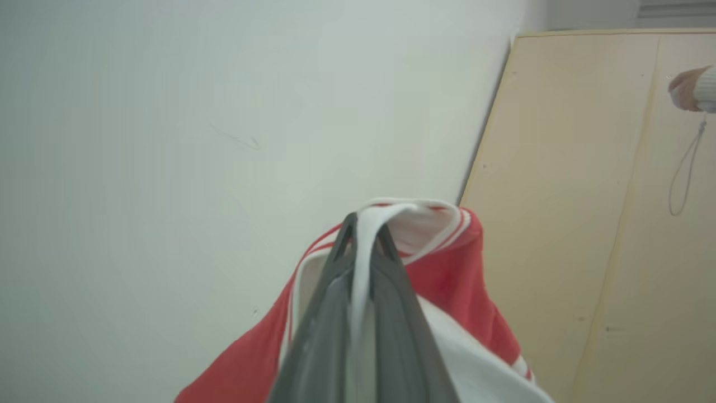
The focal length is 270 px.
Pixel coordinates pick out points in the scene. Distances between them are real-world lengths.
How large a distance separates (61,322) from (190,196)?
227 millimetres

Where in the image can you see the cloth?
[453, 268]

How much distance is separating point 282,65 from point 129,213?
32.1 cm

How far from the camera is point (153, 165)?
37.0 centimetres

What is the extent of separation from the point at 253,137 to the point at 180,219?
17.9cm

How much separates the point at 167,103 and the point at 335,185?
35.9cm

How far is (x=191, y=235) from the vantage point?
433mm

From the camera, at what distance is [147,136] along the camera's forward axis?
14.06 inches

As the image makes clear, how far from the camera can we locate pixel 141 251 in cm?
38.4

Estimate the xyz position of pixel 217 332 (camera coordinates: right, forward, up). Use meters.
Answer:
(-0.269, 0.511, -0.230)

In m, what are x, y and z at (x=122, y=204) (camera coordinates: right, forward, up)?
(-0.317, 0.353, 0.011)

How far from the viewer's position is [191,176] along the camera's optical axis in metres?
0.411

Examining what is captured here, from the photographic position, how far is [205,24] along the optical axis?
352mm

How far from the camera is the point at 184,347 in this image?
466 mm

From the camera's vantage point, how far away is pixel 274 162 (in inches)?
20.29

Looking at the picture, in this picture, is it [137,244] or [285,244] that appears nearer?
[137,244]

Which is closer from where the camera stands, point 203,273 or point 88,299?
point 88,299

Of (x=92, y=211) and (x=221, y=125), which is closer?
(x=92, y=211)
